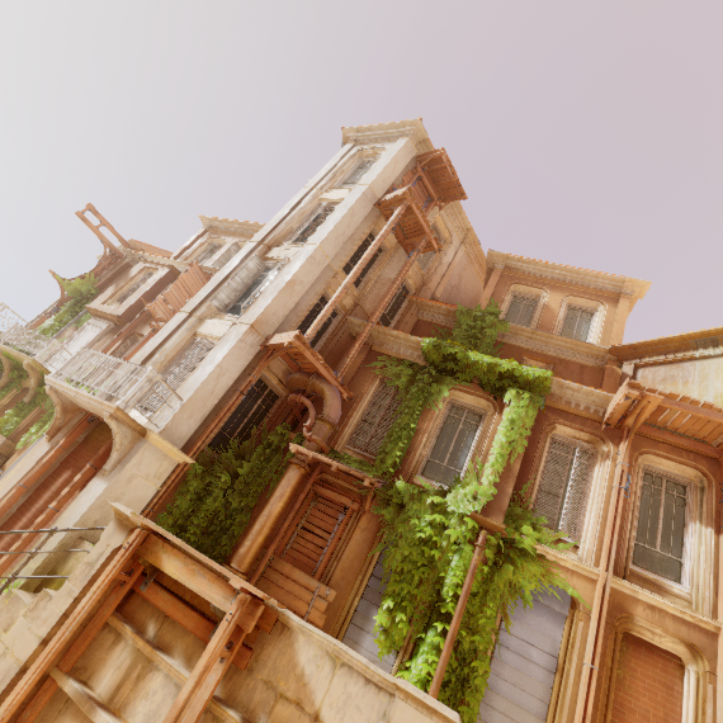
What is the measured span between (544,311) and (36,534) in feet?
57.6

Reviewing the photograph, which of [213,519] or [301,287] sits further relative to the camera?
[301,287]

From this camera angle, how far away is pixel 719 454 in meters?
10.0

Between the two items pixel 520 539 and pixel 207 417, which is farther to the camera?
pixel 207 417

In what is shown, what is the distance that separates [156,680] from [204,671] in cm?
95

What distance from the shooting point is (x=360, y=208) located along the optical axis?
15.1 meters

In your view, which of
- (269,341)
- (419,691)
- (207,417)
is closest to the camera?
(419,691)

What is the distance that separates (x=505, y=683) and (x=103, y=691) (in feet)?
24.3

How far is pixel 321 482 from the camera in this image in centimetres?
1079

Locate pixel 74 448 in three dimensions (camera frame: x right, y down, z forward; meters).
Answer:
(-7.52, 2.27, 10.57)

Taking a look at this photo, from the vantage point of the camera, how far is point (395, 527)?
992 cm

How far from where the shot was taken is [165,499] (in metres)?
9.77

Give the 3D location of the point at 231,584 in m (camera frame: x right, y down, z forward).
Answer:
(-1.41, 2.41, 4.37)

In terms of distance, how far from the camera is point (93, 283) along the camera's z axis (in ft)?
75.4

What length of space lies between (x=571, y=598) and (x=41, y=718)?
30.6 feet

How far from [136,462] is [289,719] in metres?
6.94

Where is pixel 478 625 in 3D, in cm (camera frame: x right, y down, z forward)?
(248, 558, 851)

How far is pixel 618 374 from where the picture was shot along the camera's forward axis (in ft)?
46.9

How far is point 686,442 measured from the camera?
33.9 ft

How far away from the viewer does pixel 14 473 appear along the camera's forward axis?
998 centimetres

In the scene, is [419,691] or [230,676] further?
[230,676]

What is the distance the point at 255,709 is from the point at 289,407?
879cm

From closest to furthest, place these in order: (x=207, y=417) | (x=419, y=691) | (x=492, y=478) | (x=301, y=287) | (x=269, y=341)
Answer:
1. (x=419, y=691)
2. (x=492, y=478)
3. (x=207, y=417)
4. (x=269, y=341)
5. (x=301, y=287)
